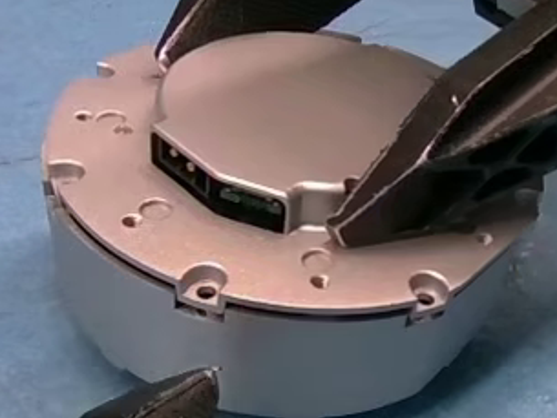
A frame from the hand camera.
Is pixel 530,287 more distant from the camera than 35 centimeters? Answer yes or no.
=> no
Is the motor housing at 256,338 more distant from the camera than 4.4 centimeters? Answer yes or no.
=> yes
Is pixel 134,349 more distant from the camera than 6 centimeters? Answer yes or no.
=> yes
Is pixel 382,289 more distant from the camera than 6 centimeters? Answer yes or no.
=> yes
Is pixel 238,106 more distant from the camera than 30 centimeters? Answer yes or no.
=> no
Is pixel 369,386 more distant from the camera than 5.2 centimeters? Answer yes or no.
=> yes
